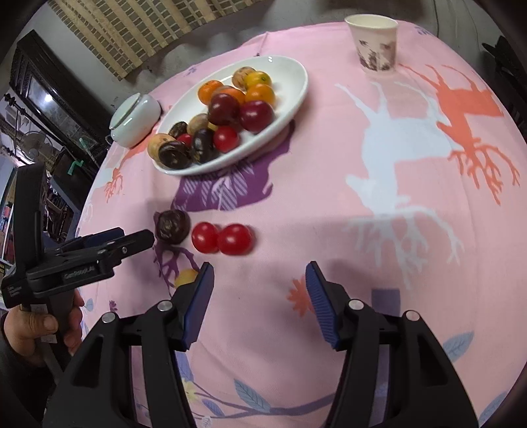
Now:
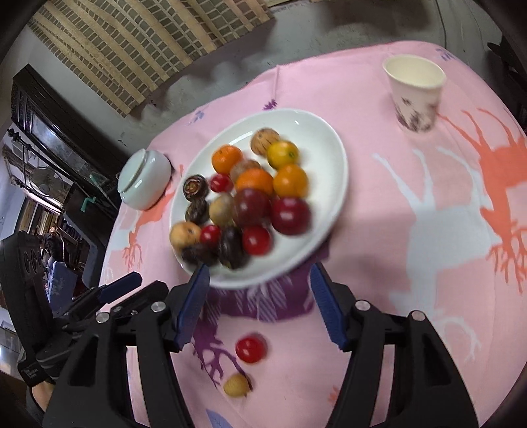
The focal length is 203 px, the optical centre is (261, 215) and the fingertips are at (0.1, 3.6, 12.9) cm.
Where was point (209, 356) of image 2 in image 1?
[168, 257]
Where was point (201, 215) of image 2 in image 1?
[181, 132]
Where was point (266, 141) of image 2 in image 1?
[245, 74]
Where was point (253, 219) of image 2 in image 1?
[223, 115]
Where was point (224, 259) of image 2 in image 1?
[195, 152]
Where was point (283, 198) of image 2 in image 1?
[250, 102]
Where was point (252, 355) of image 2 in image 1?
[208, 241]
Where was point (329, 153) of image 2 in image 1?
[297, 81]
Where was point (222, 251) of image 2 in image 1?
[194, 147]
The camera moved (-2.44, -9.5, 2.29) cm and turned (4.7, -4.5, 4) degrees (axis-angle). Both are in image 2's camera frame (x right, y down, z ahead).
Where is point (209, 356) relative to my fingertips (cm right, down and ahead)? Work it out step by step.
In image 1: (168, 257)
Lens distortion: too large to triangulate
Depth by eye: about 19.3 cm
Right of the camera: about -6.2 cm
Down from the camera: about 16.8 cm
From the fingertips = (right, down, depth) - fingertips = (-6.2, 16.8, 19.3) - (0.1, 3.6, 12.9) = (-6.3, 13.2, 6.4) cm
If I closed now, would that point be between the fingertips? no
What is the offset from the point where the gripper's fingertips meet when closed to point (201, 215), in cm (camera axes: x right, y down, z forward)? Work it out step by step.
In image 1: (181, 132)
Lens distortion: too large to triangulate
Depth by eye: about 26.5 cm
Right of the camera: about -8.0 cm
Down from the camera: about 0.0 cm
From the fingertips = (right, down, depth) - fingertips = (-8.0, 0.0, 26.5) - (0.1, 3.6, 12.9) = (-8.1, -3.6, 13.6) cm
If I closed now, would that point be between the fingertips? no
